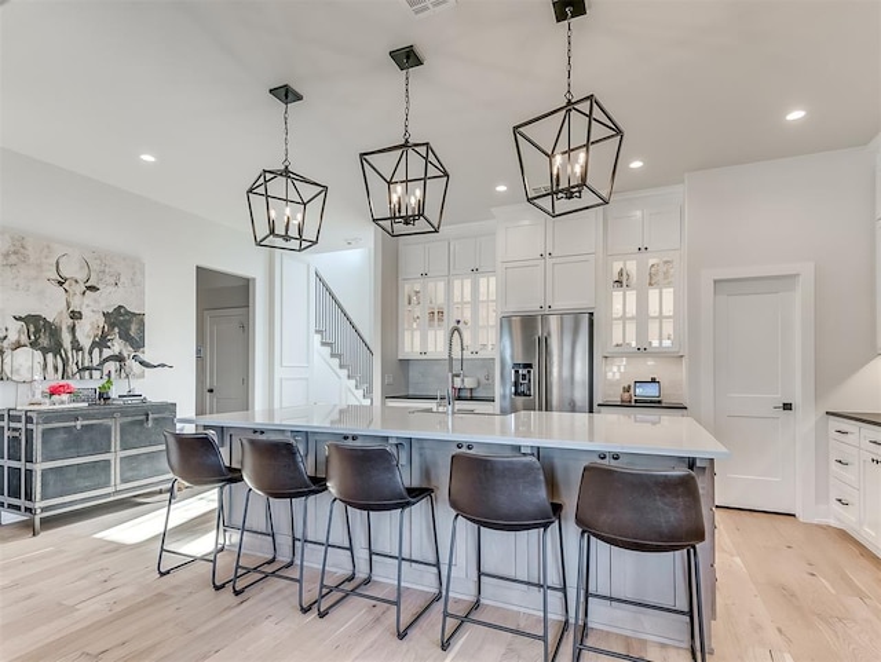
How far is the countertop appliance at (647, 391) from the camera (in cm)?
468.8
